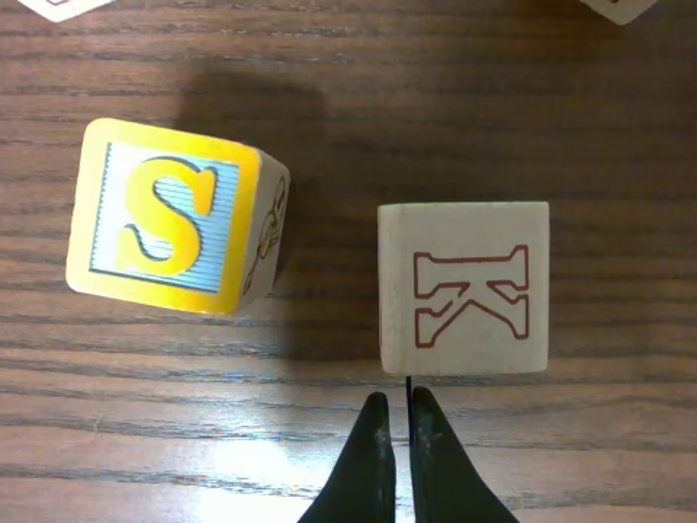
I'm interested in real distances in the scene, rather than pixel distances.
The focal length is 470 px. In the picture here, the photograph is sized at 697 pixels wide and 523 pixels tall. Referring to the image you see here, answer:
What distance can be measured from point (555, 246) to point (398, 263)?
0.05 metres

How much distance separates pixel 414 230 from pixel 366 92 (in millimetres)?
44

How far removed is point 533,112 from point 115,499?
136 millimetres

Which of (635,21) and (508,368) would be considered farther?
(635,21)

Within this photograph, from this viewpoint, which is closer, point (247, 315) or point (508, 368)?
point (508, 368)

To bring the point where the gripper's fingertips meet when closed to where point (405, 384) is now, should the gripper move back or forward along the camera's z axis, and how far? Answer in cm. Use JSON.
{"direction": "forward", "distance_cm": 1.8}

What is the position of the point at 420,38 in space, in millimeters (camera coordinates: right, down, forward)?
(17, -51, 107)

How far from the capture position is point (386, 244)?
0.08 meters

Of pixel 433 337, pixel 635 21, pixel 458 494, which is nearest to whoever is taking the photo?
pixel 458 494

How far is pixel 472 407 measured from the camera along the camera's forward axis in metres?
0.11

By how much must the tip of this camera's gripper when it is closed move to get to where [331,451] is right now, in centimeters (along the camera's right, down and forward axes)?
(-1.2, 1.2, 2.0)

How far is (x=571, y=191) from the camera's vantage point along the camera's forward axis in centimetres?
10.7

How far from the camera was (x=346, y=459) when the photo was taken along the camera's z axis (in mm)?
68

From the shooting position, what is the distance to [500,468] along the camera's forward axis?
0.371ft

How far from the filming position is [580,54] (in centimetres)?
10.5

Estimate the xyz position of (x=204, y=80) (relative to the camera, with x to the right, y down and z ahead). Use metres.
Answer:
(-0.033, -0.041, 0.110)

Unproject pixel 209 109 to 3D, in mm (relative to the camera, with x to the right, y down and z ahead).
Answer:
(-31, -35, 111)

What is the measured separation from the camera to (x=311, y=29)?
10.8cm

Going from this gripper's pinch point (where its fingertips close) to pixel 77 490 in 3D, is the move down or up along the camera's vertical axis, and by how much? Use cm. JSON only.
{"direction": "down", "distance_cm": 2.1}

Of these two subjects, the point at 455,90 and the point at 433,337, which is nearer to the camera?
the point at 433,337

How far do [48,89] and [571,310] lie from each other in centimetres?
13.2

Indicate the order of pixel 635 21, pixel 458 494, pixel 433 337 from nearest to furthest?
1. pixel 458 494
2. pixel 433 337
3. pixel 635 21

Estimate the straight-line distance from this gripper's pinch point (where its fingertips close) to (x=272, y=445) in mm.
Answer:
35

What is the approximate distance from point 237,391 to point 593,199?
0.316ft

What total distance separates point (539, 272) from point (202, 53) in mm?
88

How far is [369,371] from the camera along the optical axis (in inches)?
4.45

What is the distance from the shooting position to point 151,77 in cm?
11.1
